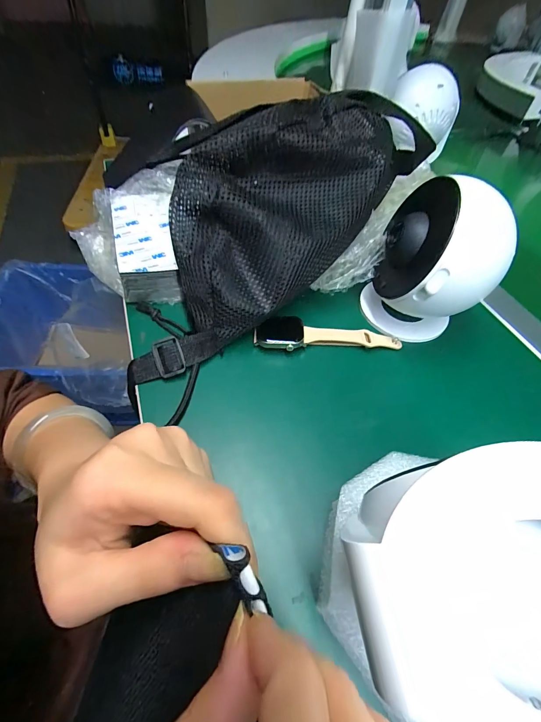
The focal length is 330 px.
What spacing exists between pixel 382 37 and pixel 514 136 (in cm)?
52.4

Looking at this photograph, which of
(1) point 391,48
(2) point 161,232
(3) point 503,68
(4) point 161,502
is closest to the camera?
(4) point 161,502

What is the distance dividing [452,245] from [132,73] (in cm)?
186.9

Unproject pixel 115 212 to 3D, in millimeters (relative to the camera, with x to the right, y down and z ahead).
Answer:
(-154, -147, 325)

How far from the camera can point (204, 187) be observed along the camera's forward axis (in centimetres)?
23.4

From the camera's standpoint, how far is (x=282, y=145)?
0.844 ft

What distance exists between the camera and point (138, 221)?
32.2cm

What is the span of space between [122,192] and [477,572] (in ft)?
1.310

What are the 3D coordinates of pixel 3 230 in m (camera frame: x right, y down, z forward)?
(-1.158, -0.563, 1.421)

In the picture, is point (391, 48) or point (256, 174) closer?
point (256, 174)

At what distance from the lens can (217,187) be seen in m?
0.232

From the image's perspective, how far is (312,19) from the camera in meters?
1.203

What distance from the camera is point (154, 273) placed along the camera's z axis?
28.3cm

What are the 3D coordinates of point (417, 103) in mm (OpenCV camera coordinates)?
(212, -372, 473)

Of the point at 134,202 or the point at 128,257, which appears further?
the point at 134,202

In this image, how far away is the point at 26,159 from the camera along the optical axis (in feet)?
4.384

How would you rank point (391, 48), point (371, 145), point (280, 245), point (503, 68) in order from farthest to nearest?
point (503, 68)
point (391, 48)
point (371, 145)
point (280, 245)

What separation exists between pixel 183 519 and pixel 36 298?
1219mm

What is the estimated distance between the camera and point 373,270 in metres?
0.297

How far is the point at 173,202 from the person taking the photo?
24.5 cm

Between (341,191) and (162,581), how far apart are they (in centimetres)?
29.5

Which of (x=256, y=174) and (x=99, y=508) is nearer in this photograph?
(x=99, y=508)

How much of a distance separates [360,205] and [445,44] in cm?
187.6
